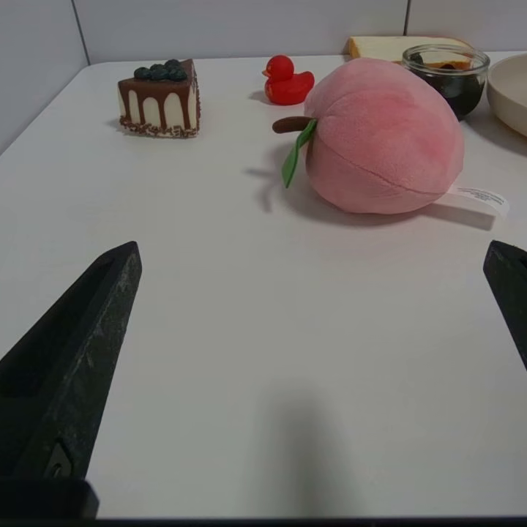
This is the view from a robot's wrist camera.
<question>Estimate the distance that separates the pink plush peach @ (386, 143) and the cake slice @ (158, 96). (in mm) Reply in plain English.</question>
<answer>The 3D distance between the pink plush peach @ (386, 143) and the cake slice @ (158, 96) comes to 222 millimetres.</answer>
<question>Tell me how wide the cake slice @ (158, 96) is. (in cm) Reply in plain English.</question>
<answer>The real-world width of the cake slice @ (158, 96) is close to 7.1 centimetres.</answer>
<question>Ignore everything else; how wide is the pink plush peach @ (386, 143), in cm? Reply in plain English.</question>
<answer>The pink plush peach @ (386, 143) has a width of 9.6 centimetres.</answer>
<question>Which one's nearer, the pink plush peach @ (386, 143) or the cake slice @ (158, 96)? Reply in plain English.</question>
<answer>Checking the pink plush peach @ (386, 143) against the cake slice @ (158, 96), the one with less depth is the pink plush peach.</answer>
